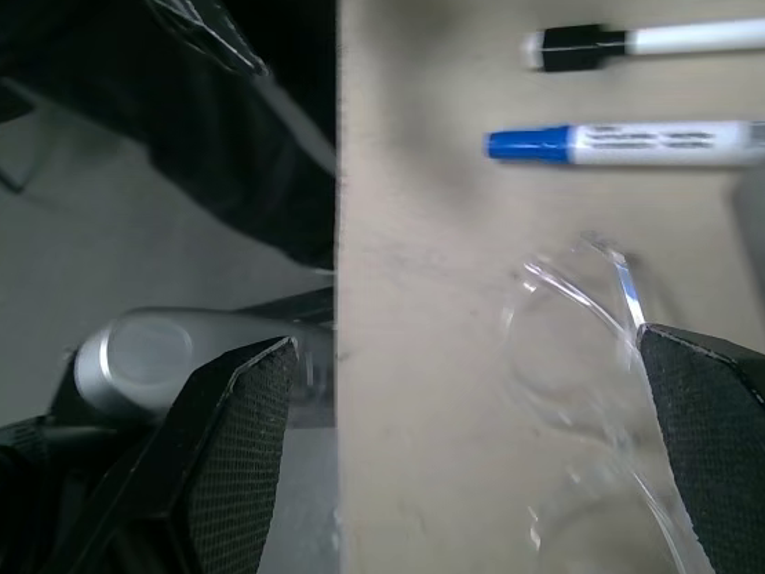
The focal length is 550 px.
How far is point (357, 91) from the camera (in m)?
0.240
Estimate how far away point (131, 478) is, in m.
0.063
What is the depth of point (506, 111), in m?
0.212
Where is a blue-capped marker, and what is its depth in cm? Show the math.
Pixel: (678, 142)
Opposite edges: (675, 121), (676, 164)
Span in the image = sqrt((676 - 675)^2 + (164 - 121)^2) = 43 px
Physical span ≈ 1.4 cm
Distance = focal length * physical span / span in the image = 550 * 1.4 / 43 = 17.9 cm
